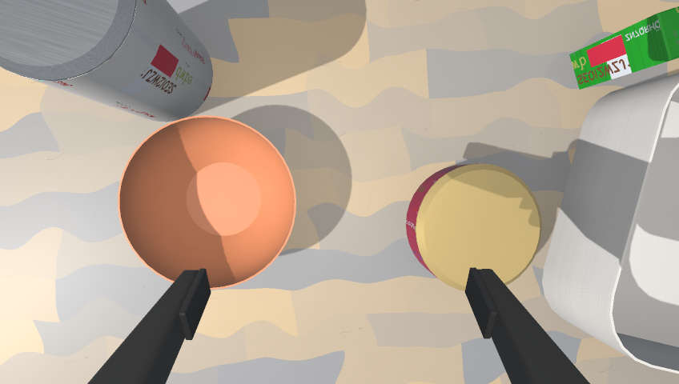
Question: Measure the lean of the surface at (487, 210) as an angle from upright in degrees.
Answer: 90 deg.

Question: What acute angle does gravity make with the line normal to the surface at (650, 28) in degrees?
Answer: 90 deg.

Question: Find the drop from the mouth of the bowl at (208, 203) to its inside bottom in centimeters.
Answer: 4.0 centimetres.

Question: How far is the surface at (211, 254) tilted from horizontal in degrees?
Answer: 44 deg.

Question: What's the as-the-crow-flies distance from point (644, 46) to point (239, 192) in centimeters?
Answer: 26.5 centimetres.

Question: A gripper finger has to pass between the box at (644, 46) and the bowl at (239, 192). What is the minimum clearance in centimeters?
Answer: 21.8 centimetres.

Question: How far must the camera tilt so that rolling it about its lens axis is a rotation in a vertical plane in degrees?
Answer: 85 deg.

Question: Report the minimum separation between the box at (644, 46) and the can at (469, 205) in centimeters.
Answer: 8.9 centimetres.

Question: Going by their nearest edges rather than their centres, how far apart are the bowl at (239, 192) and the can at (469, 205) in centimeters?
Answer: 7.8 centimetres.

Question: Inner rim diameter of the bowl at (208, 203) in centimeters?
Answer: 10.1 centimetres.

